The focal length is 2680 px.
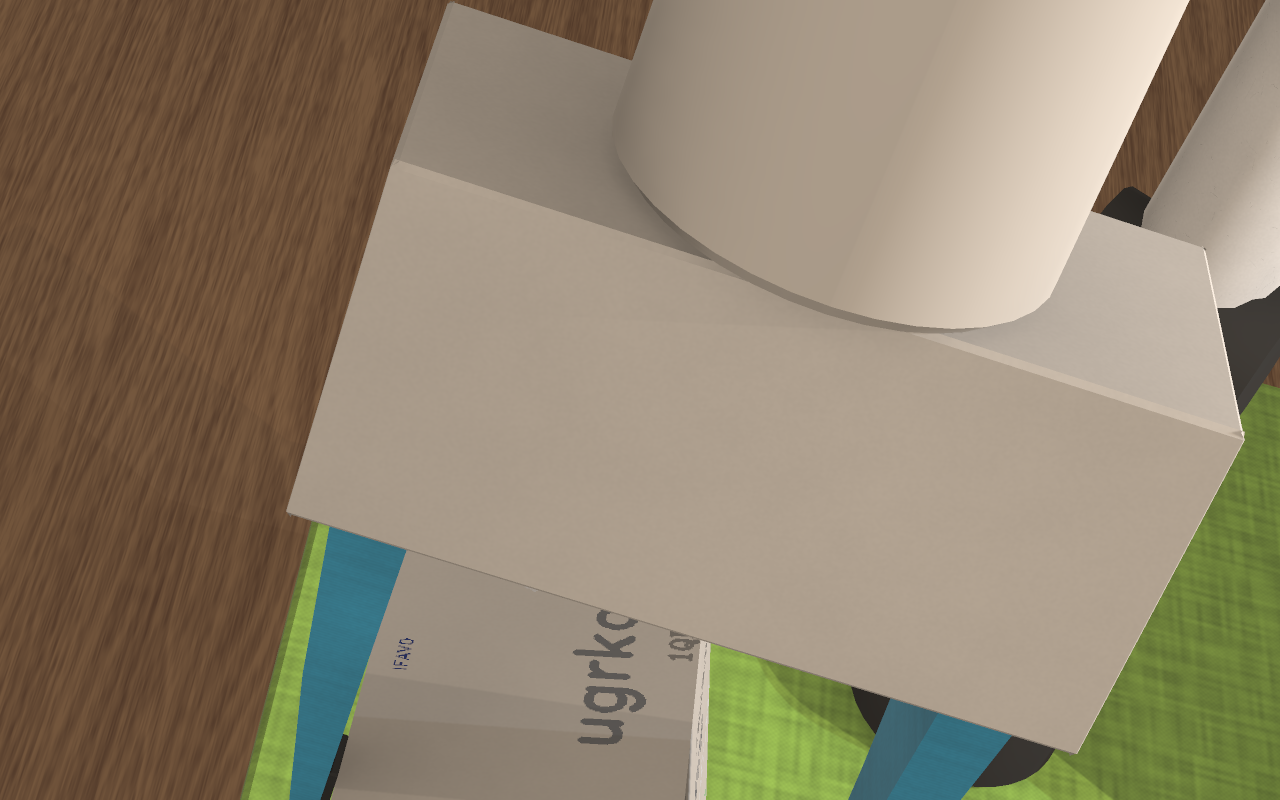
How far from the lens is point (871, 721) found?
878 millimetres

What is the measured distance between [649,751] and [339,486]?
0.309ft

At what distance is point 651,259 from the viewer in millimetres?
368

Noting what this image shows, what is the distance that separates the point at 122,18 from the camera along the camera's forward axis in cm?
249.5

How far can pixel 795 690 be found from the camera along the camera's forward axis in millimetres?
887

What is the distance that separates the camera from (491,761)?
17.98 inches

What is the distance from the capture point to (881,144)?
1.143 feet

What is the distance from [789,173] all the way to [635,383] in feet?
0.138

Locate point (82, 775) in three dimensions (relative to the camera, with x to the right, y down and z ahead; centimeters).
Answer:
(-39.4, 26.6, 189.6)

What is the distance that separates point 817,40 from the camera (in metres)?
0.345

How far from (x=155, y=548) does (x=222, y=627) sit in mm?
89

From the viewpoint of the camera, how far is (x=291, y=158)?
2.421 metres

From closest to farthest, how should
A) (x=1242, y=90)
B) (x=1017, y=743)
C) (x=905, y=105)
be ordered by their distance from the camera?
(x=905, y=105) < (x=1242, y=90) < (x=1017, y=743)

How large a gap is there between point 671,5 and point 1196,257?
10.2cm

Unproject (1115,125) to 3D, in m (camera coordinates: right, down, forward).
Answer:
(0.064, -0.037, 0.361)

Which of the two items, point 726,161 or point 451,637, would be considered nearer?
point 726,161

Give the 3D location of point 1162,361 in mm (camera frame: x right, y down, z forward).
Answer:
(75, -6, 385)

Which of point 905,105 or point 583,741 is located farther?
point 583,741

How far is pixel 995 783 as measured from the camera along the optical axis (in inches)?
34.42

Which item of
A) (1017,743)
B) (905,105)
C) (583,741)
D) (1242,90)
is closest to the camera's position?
(905,105)

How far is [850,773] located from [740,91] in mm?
542
